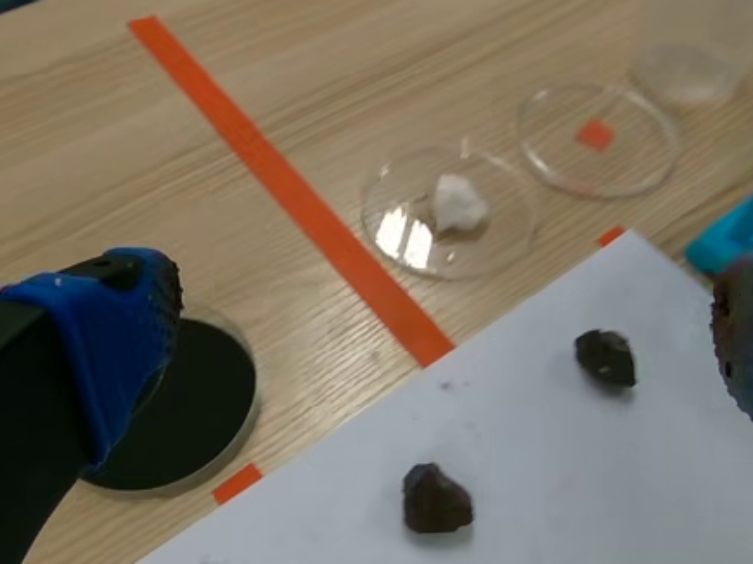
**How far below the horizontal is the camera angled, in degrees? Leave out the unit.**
54

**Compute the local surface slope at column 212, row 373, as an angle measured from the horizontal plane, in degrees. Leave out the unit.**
2

